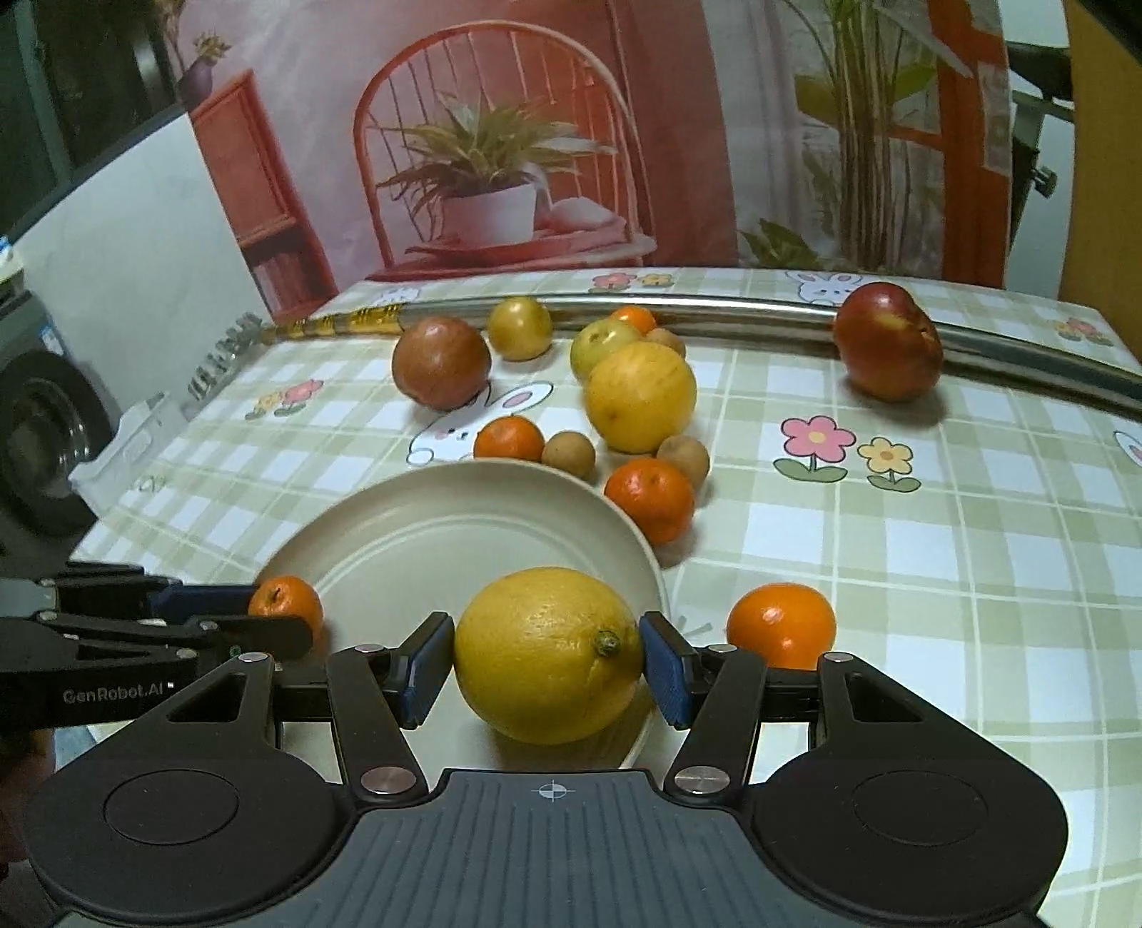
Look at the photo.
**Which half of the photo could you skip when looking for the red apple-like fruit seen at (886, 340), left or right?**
Left.

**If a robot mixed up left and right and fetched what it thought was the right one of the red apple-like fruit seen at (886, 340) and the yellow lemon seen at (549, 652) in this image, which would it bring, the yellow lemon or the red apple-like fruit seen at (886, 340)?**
The yellow lemon.

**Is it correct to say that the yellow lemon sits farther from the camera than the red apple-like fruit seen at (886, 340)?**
No.

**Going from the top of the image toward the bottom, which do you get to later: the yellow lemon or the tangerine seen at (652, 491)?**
The yellow lemon.

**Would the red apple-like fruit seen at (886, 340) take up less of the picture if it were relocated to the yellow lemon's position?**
No.

